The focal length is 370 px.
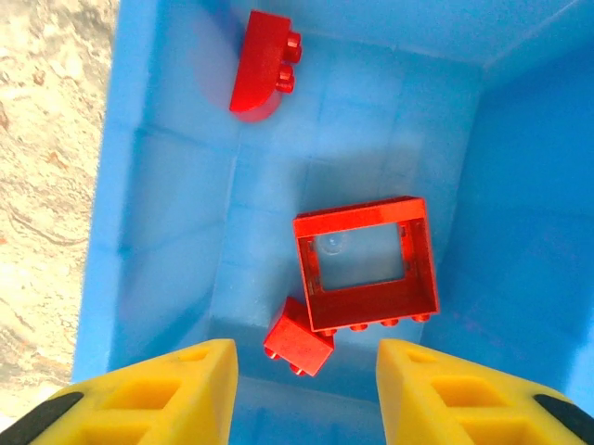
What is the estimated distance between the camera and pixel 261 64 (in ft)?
0.556

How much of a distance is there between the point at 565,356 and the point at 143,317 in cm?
13.3

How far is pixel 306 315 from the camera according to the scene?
0.196 meters

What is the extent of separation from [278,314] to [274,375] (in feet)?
0.163

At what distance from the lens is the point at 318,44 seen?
0.644 ft

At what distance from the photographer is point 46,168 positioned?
0.214 m

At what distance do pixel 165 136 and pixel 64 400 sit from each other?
0.080 metres

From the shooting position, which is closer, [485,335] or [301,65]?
[485,335]

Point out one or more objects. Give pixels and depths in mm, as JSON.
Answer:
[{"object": "small red brick", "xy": [298, 336], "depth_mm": 182}, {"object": "rounded red brick", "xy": [263, 65], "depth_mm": 169}]

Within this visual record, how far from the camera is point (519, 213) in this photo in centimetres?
14.4

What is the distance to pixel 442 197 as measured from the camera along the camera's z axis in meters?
0.202

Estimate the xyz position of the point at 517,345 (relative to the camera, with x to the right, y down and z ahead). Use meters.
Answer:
(0.078, 0.044, 0.130)

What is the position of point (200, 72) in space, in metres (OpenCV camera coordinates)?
(-0.038, -0.056, 0.135)

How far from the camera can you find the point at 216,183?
18.2 centimetres

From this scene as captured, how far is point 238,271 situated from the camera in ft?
0.698

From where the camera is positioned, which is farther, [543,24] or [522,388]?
[543,24]

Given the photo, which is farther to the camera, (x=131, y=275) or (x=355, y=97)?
(x=355, y=97)

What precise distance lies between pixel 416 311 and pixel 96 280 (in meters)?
0.143
